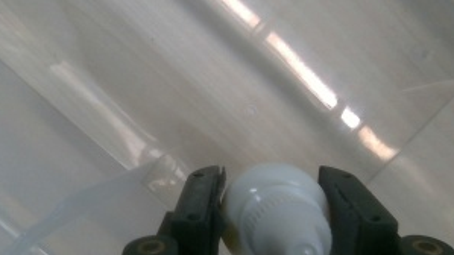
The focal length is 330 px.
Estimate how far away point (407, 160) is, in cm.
17.7
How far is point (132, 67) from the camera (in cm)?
17.3
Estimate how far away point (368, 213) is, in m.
0.08
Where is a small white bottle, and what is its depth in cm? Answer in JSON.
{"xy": [277, 237], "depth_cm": 7.3}
